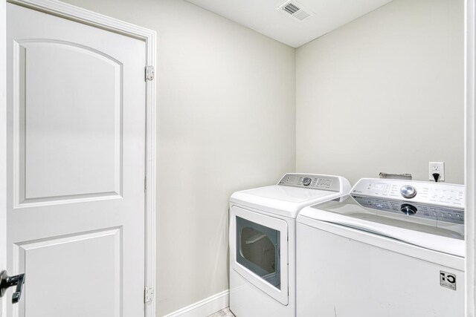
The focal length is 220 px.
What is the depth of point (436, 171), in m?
1.512
